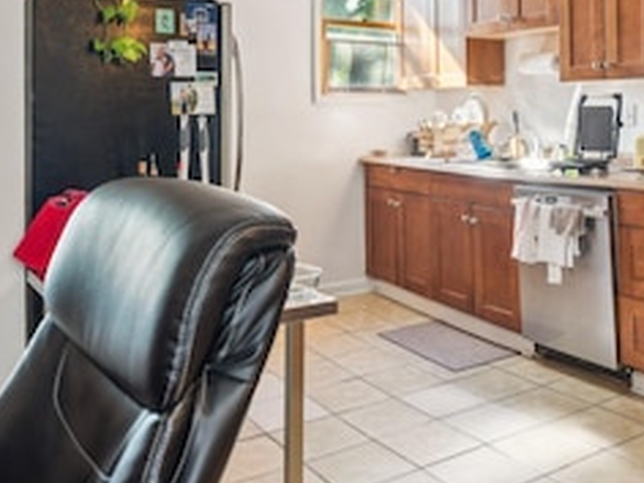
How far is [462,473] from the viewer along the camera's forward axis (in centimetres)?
280

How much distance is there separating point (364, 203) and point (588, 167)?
1.78 meters

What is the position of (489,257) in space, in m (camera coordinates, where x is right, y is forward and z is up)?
(0.95, 4.13, -0.07)

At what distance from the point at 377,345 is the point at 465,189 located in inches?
39.7

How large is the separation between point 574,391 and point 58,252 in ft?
9.04

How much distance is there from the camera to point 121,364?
113 centimetres

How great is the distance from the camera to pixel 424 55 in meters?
4.99

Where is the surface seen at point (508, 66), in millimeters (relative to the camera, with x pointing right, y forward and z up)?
(1282, 4824, 1192)

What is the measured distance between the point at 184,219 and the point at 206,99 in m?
1.94

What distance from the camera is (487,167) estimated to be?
4253mm

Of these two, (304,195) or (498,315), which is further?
(304,195)

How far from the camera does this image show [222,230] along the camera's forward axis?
1036 millimetres

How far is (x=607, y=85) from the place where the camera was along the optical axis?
164 inches

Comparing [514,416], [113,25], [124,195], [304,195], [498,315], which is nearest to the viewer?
[124,195]

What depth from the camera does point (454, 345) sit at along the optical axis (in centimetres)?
421

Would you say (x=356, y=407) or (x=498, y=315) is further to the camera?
(x=498, y=315)

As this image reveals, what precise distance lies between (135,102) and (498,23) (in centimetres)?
253

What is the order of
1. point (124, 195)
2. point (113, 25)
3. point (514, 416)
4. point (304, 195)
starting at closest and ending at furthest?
point (124, 195)
point (113, 25)
point (514, 416)
point (304, 195)

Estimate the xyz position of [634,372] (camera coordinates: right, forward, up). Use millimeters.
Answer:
(1461, 3427, -592)

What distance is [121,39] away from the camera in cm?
276

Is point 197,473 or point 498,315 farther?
point 498,315

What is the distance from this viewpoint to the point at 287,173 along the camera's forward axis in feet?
16.1

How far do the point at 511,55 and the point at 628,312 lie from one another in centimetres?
213
